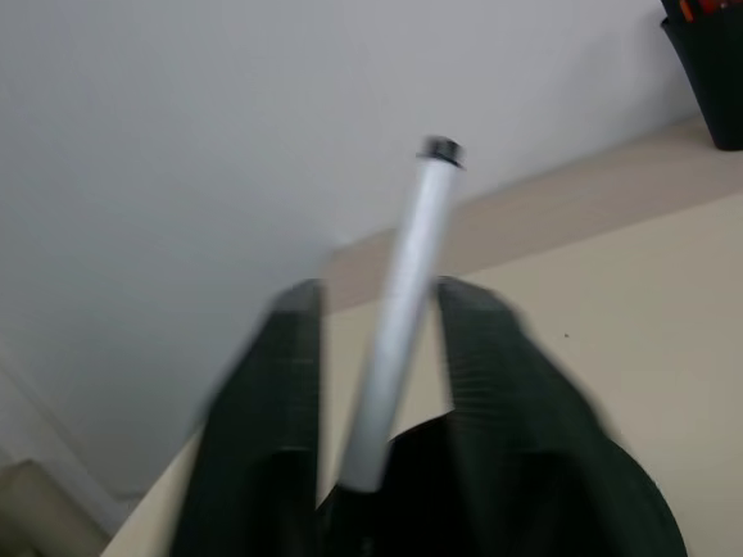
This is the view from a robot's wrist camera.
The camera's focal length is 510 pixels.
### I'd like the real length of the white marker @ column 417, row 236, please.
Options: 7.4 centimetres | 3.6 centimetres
7.4 centimetres

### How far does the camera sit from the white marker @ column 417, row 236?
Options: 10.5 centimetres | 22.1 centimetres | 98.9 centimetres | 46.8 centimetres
10.5 centimetres

